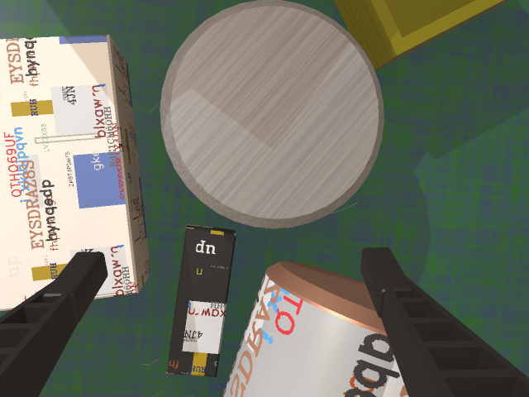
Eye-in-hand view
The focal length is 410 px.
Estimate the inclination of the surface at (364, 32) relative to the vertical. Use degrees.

0°

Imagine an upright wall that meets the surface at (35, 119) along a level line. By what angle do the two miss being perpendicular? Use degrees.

0°

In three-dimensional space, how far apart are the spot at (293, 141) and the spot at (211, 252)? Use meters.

0.057 m

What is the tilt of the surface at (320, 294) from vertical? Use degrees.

30°

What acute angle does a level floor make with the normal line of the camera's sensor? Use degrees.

82°

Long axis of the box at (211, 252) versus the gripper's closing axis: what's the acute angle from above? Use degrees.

81°

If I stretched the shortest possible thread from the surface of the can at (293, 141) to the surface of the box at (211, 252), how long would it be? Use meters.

0.006 m

